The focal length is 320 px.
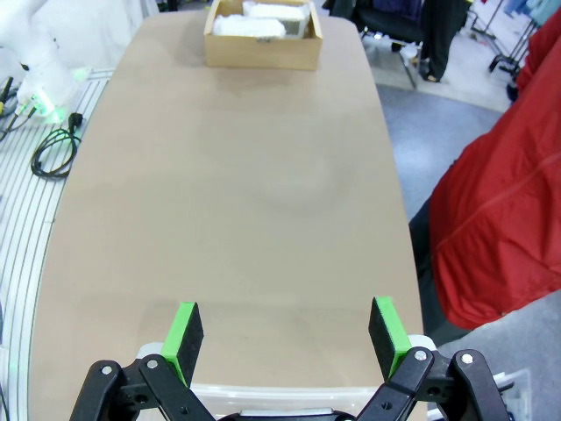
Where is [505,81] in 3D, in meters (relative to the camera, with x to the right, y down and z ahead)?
(2.195, -1.329, 2.366)

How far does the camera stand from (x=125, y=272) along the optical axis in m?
0.427

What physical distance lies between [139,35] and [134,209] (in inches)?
20.83

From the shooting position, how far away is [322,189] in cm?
51.9

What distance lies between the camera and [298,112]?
59.3 centimetres

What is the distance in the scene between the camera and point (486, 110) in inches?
81.69

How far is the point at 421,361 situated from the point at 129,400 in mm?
95

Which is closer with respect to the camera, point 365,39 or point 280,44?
point 280,44

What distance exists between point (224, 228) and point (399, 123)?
1.719 m

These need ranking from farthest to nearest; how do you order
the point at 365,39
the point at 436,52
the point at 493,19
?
the point at 493,19 → the point at 365,39 → the point at 436,52

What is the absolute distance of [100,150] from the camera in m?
0.517

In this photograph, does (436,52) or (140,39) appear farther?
(436,52)

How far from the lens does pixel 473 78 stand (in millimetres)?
2261

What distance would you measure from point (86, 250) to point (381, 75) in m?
2.191

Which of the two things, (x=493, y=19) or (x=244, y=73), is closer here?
(x=244, y=73)

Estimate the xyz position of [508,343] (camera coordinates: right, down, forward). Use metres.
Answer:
(1.257, 0.696, 1.340)

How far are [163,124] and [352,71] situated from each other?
435mm

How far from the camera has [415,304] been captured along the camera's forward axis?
1.456ft

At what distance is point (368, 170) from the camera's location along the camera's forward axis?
1.792 ft

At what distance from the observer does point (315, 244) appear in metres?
0.475

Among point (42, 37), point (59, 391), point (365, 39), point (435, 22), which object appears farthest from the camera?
point (365, 39)

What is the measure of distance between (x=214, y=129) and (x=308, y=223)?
0.800 feet

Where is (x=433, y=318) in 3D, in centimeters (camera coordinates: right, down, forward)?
(34.7, 23.1, 64.4)
